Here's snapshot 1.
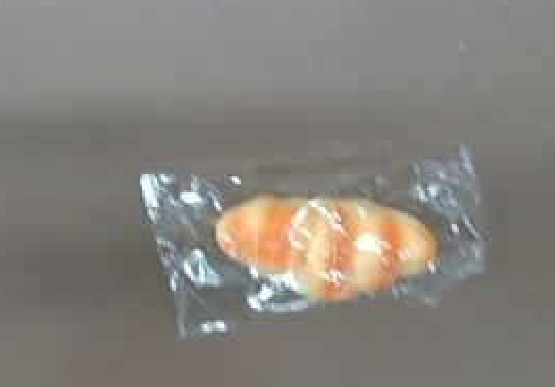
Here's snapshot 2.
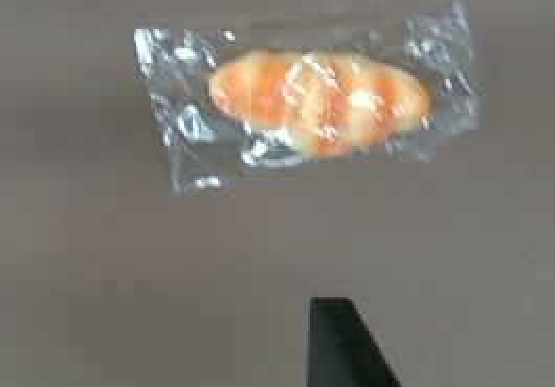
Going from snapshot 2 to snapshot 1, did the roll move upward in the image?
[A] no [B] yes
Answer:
[A]
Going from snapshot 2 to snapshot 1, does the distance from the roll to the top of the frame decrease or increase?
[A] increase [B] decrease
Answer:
[A]
